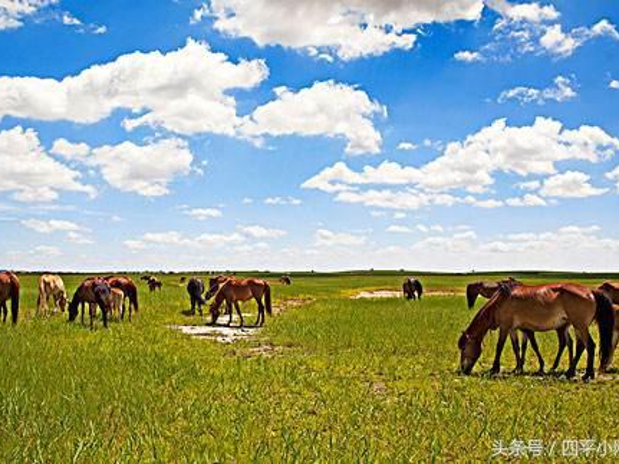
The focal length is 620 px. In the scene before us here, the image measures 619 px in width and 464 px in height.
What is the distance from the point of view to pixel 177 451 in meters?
7.34

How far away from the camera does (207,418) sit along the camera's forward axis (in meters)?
8.84

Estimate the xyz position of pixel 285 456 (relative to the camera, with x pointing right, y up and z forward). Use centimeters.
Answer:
(-28, -257, 716)

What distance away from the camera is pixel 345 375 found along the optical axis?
513 inches

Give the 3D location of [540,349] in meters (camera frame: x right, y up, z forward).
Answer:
(6.57, -3.35, 17.88)

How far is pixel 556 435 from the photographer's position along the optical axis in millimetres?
8441

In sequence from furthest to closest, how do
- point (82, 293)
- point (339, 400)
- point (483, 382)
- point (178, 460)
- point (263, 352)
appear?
1. point (82, 293)
2. point (263, 352)
3. point (483, 382)
4. point (339, 400)
5. point (178, 460)

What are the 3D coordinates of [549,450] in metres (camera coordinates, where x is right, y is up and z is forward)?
(2.95, -2.68, 7.73)

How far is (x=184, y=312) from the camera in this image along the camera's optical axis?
30.9m

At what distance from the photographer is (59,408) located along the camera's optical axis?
864 cm

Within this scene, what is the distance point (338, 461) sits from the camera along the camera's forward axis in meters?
6.95

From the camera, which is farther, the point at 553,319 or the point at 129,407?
the point at 553,319

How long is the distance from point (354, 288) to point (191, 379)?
5945 cm

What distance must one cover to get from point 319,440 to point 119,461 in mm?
2495

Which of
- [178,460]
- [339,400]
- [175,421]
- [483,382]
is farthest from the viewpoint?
[483,382]

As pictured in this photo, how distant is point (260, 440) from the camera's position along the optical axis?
7931 millimetres

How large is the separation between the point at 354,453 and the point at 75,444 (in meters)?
3.26

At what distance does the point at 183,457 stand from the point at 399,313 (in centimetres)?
2225

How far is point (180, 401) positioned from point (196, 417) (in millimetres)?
1194

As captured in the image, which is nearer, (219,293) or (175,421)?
(175,421)

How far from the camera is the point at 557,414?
9.50m

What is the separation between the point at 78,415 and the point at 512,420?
6139 millimetres

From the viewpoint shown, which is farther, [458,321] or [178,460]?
[458,321]
